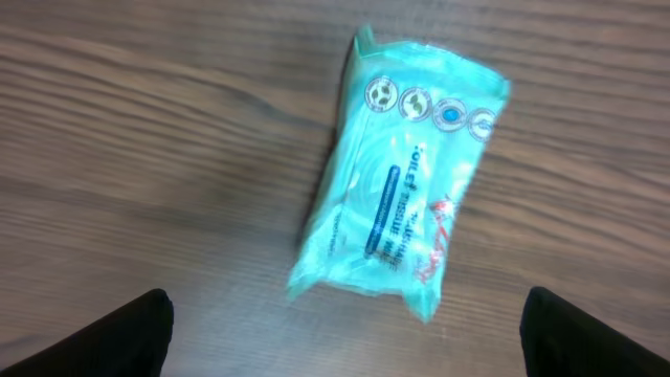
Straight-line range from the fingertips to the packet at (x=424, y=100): 9.7 centimeters.
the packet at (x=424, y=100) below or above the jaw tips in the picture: Above.
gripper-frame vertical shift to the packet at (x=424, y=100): 4.2 centimeters up.
